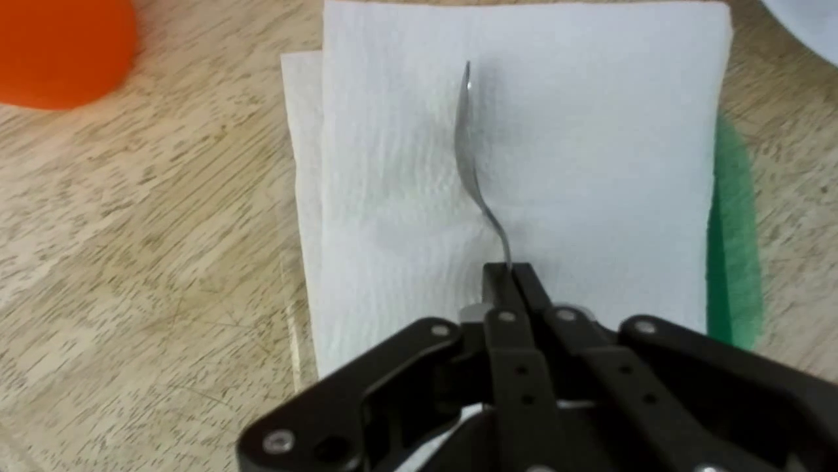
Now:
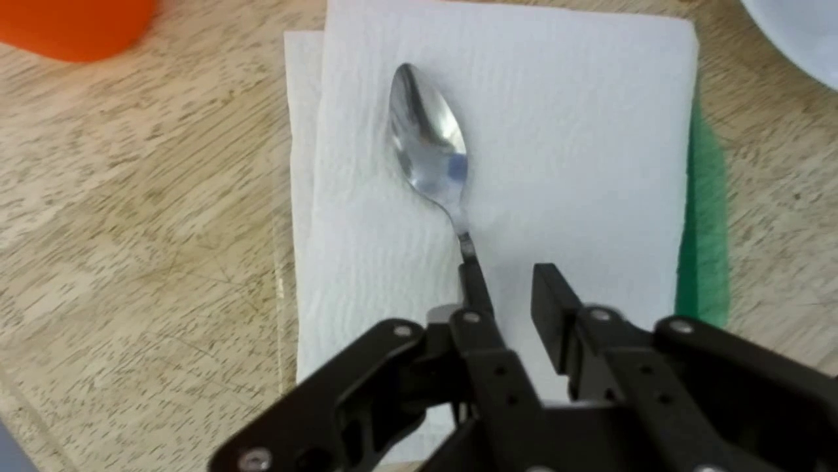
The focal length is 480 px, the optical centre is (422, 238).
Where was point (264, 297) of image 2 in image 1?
[275, 338]
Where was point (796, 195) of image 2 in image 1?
[823, 189]
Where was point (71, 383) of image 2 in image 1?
[82, 443]
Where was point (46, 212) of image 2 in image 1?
[40, 268]
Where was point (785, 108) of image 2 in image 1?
[805, 98]
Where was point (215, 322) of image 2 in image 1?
[226, 369]
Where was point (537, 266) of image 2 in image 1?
moved
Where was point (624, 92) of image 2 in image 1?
[636, 96]
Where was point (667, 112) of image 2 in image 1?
[683, 113]
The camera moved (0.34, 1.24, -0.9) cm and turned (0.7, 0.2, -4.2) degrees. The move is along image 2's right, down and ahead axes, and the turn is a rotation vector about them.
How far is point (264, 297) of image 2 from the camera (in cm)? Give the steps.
In image 1: (275, 338)
Lens distortion: small
Corrected for the turn = (275, 338) rotated by (-0.7, -0.2, 4.2) degrees = (266, 333)
Disparity in y = 333 − 297 = 36 px
Pixels from centre = 333 − 238 = 95 px
Depth = (focal length × move down − pixels from centre × move ahead) ÷ disparity = (480 × 1.24 − 95 × (-0.9)) ÷ 36 = (595.2 − (-85.5)) ÷ 36 = 680.7 ÷ 36 = 18.9 cm
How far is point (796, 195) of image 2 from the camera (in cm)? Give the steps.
In image 1: (823, 189)
Lens distortion: small
Corrected for the turn = (823, 189) rotated by (-0.7, -0.2, 4.2) degrees = (822, 224)
Disparity in y = 224 − 195 = 29 px
Pixels from centre = 224 − 238 = -14 px
Depth = (focal length × move down − pixels from centre × move ahead) ÷ disparity = (480 × 1.24 − (-14) × (-0.9)) ÷ 29 = (595.2 − 12.6) ÷ 29 = 582.6 ÷ 29 = 20.1 cm
